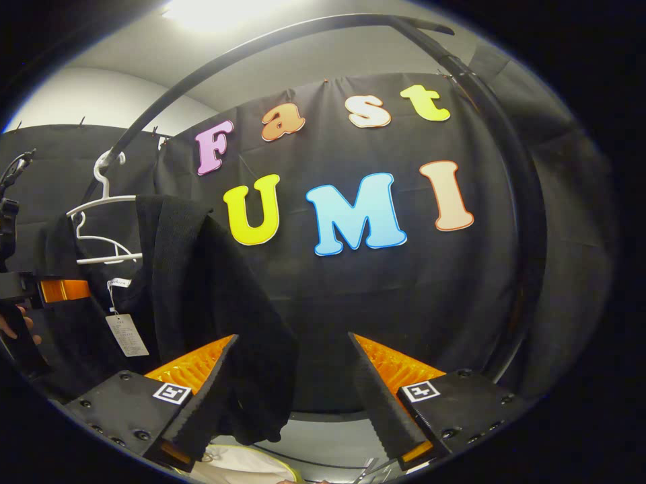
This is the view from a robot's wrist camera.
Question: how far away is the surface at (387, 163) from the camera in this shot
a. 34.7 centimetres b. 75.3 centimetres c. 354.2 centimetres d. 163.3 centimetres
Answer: b

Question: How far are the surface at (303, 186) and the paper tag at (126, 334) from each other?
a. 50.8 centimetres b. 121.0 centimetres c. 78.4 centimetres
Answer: c

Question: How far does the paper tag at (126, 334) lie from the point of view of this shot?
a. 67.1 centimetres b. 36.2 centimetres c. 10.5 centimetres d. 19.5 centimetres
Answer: d

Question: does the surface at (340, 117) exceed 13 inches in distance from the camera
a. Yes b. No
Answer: a

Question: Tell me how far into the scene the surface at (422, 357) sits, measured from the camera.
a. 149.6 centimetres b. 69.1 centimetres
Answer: b

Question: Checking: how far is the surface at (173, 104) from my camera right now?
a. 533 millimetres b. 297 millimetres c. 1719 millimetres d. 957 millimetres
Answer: c

